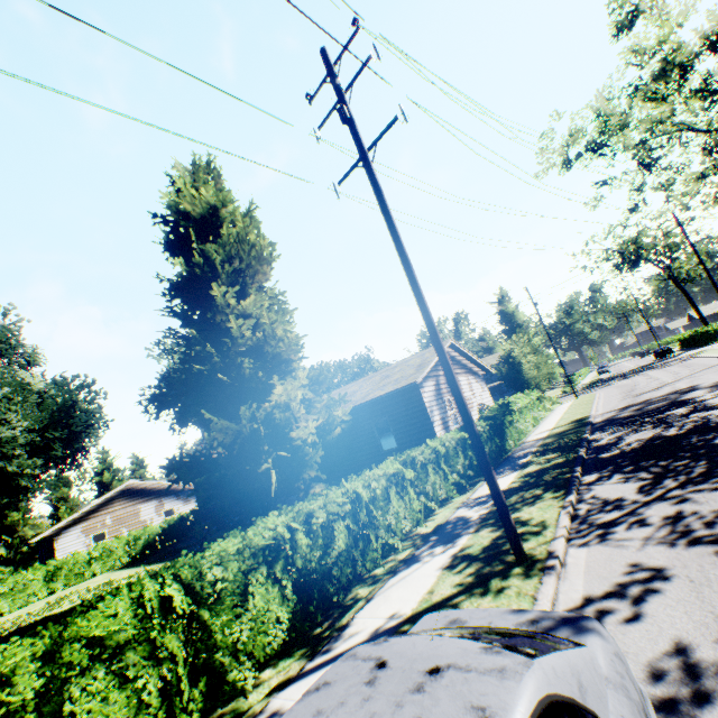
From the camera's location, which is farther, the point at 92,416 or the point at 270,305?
the point at 92,416

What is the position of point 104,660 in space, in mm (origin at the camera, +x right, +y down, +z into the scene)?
(-2989, 3543, 4223)

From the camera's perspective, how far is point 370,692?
1.97 m

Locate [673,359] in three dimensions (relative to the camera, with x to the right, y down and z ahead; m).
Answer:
(38.13, 0.07, 43.50)

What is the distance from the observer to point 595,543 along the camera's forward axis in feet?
20.5

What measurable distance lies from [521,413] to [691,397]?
7.90m

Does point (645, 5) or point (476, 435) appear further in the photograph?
point (645, 5)

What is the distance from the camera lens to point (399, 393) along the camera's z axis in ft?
55.9

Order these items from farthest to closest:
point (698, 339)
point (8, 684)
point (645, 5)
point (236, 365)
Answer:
point (698, 339)
point (645, 5)
point (236, 365)
point (8, 684)

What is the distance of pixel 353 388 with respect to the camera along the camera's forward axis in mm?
21875

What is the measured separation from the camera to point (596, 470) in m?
10.4

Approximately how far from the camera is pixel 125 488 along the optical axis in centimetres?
2983

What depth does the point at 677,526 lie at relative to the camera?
5.89 meters

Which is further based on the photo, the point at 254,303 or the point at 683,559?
the point at 254,303

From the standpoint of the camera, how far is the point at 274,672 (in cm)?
561

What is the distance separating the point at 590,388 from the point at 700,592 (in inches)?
1729

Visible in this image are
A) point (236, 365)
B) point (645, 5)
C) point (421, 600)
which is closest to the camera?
point (421, 600)

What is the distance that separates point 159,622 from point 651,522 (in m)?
7.96

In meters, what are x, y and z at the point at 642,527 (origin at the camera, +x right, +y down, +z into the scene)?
(4.93, 2.94, 6.24)

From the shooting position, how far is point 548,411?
95.0ft

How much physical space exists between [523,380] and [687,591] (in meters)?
24.7

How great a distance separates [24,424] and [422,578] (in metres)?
33.8

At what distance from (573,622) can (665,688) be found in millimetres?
1578
